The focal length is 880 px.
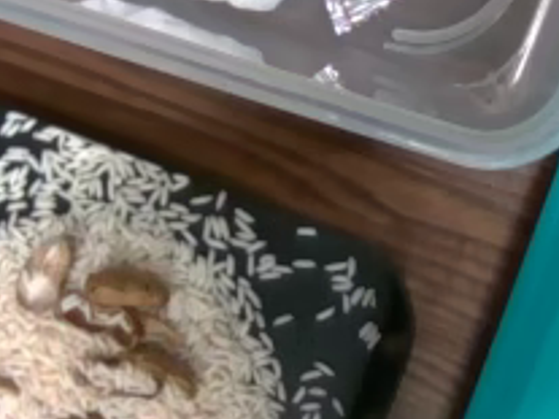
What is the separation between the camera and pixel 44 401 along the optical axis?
285mm

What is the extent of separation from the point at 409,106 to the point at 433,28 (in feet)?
0.08

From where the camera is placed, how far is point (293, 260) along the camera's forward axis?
27.1 cm

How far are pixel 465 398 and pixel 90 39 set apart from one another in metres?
0.15

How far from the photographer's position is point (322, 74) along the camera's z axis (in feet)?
0.84

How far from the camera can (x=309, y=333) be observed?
0.893ft

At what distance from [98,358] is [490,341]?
0.12 meters

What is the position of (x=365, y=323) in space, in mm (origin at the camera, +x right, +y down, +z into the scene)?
(27, 35, 268)

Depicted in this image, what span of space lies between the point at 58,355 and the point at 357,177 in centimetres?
10.9

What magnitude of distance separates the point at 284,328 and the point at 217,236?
0.04 m

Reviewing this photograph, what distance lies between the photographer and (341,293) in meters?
0.27

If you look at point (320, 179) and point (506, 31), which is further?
point (320, 179)

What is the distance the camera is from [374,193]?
0.27 m

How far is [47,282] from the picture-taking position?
0.28 meters

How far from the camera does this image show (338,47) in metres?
0.26

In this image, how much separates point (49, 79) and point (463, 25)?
0.13 metres

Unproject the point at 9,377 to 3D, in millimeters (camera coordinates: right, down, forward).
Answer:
(-84, 54, 289)

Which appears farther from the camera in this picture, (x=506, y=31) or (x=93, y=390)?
(x=93, y=390)

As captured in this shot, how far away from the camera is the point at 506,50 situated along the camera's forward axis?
24.8cm

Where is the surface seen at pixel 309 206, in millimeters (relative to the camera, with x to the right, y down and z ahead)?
(10, 0, 270)
